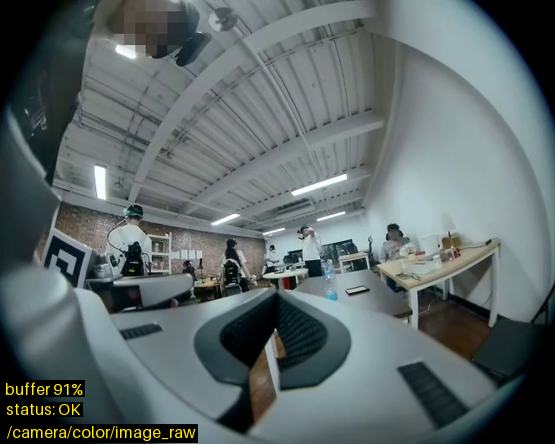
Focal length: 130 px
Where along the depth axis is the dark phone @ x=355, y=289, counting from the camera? 0.83 meters
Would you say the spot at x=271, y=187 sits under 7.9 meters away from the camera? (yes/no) yes
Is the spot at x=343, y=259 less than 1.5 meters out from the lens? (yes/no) no
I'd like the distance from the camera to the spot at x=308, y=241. 2.74 meters
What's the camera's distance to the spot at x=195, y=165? 2.30 meters
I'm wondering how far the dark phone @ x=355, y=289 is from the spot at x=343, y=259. 2.90 meters
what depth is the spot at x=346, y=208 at 5.10 meters
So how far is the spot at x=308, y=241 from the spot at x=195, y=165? 2.85 meters
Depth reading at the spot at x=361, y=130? 1.65 meters
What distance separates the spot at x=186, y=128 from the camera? 1.46 meters
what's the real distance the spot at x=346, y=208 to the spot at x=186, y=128 5.62 meters
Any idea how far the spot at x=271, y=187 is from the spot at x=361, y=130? 2.57 meters
